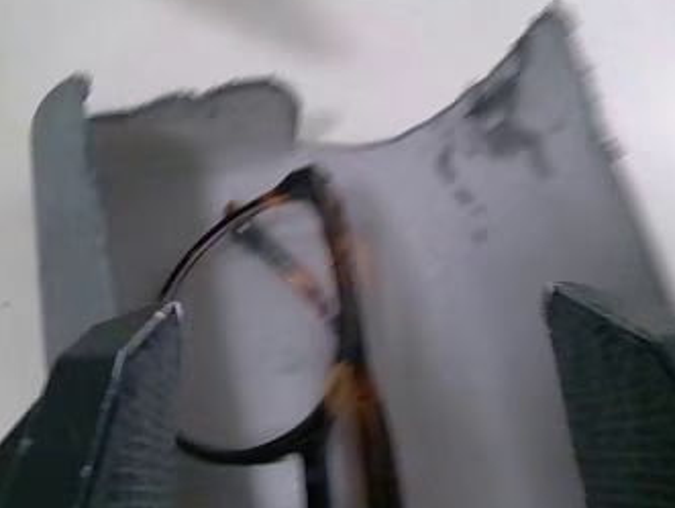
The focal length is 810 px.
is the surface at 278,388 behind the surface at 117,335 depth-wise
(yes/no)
yes
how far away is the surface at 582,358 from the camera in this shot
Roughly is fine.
9 centimeters
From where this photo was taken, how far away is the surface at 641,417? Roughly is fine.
8 centimeters
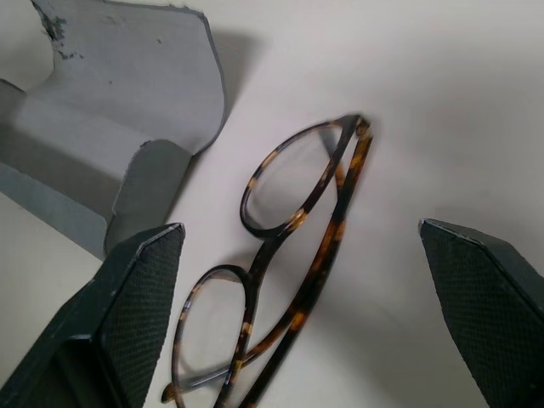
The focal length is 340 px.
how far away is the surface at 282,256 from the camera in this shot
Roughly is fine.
14 centimeters
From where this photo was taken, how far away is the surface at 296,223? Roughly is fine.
14 centimeters
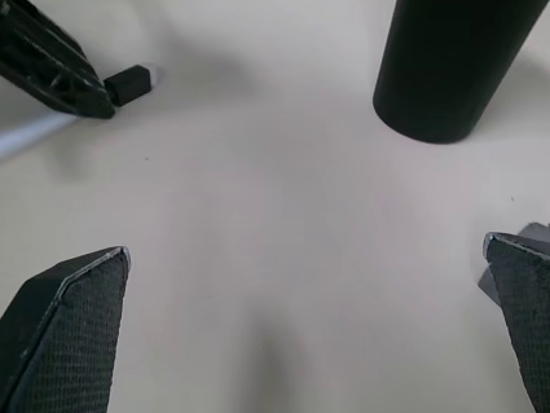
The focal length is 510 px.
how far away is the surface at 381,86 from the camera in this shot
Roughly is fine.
28 centimeters
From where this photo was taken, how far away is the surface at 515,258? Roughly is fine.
9 centimeters
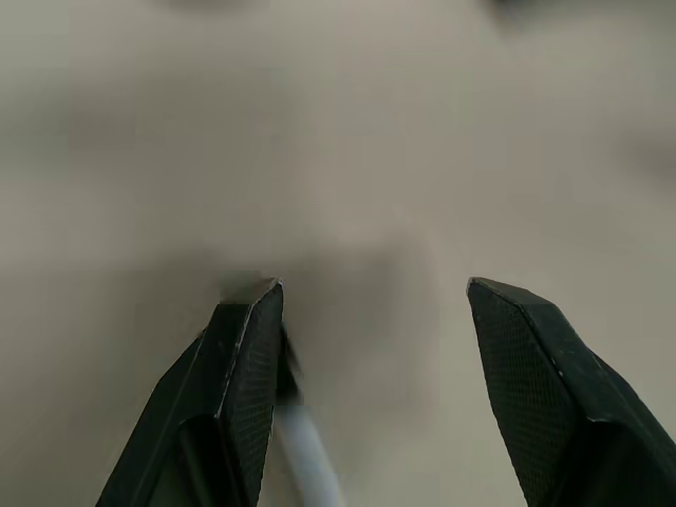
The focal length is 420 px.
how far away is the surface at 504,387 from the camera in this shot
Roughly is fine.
8 centimeters
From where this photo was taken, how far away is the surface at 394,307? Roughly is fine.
13 centimeters
